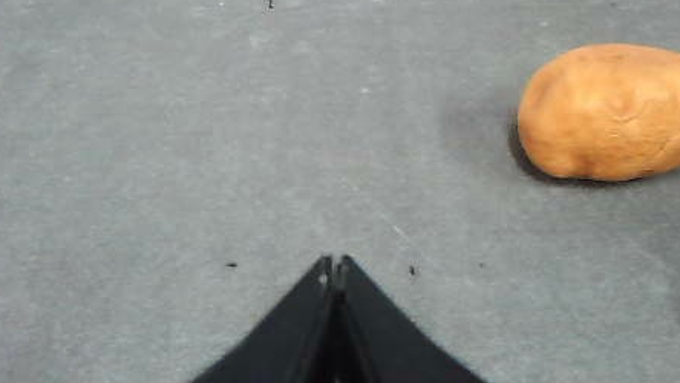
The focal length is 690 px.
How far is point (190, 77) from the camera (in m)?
0.402
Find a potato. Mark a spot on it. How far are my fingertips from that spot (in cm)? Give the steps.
Where the fingertips would meet: pixel (334, 279), depth ≈ 13.3 cm
Potato: pixel (610, 111), depth ≈ 28.8 cm
Forward = object depth − fingertip depth = 28.8 − 13.3 = 15.5 cm
Right of the fingertips ≈ 11.4 cm
Down from the fingertips ≈ -3.8 cm
Total distance = √(forward² + right² + down²) = √(15.5² + 11.4² + (-3.8)²) = 19.6 cm
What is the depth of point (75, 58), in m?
0.419
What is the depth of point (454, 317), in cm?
25.9
